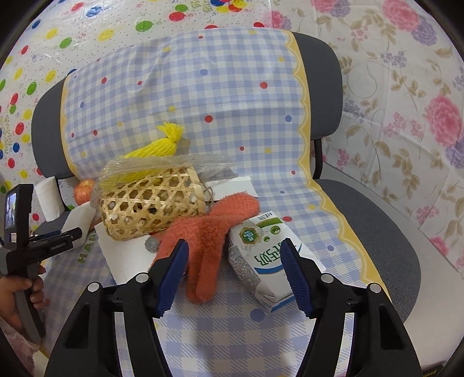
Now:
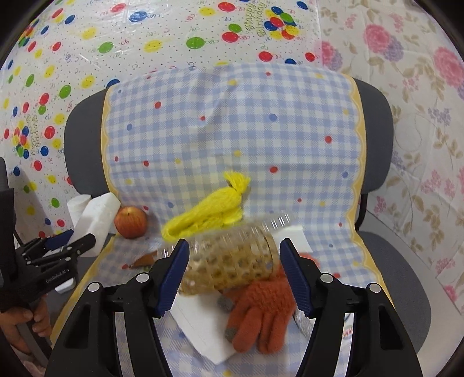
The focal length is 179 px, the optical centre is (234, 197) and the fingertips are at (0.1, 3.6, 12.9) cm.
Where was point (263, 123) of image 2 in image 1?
[194, 78]
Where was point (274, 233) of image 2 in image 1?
[219, 185]
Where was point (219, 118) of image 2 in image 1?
[154, 80]
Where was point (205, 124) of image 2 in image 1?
[142, 87]
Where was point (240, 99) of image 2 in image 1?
[173, 62]
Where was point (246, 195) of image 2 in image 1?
[185, 147]
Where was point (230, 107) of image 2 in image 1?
[164, 69]
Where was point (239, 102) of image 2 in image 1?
[172, 64]
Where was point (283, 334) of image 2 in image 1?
[215, 279]
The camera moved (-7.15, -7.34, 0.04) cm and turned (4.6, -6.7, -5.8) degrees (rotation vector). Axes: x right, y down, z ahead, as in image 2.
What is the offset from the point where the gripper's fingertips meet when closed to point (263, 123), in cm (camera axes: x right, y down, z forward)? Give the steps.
Match in image 1: (194, 78)
Lens distortion: too large to triangulate
Depth ≈ 30.1 cm
Right of the camera ≈ 5.2 cm
Down from the camera ≈ -13.5 cm
Offset = (right, down, depth) - fingertips = (5.2, -13.5, 30.1) - (0.1, 3.6, 12.9) = (5.1, -17.1, 17.2) cm
Between the fingers? no
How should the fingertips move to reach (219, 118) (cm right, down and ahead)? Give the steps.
Match in image 1: (154, 80)
Lens distortion: too large to triangulate
Depth ≈ 29.5 cm
Right of the camera ≈ -2.7 cm
Down from the camera ≈ -14.1 cm
Offset = (right, down, depth) - fingertips = (-2.7, -14.1, 29.5) - (0.1, 3.6, 12.9) = (-2.8, -17.7, 16.6) cm
Between the fingers? no
